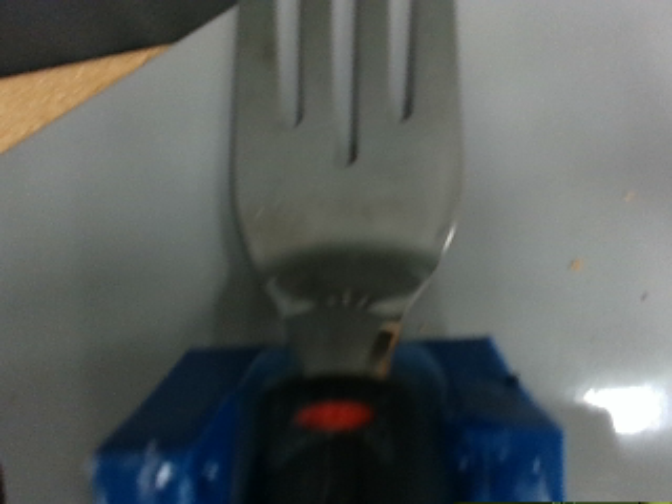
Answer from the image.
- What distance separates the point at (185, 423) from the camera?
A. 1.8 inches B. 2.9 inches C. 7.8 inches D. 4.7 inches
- B
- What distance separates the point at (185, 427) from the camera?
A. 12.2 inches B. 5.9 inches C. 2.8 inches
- C
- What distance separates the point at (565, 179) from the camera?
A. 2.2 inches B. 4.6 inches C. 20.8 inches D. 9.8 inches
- B
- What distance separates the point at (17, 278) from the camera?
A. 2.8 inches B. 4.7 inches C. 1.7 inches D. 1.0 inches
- B
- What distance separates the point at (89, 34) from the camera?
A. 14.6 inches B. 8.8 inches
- A
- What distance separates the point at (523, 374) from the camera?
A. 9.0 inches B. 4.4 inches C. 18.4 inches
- B
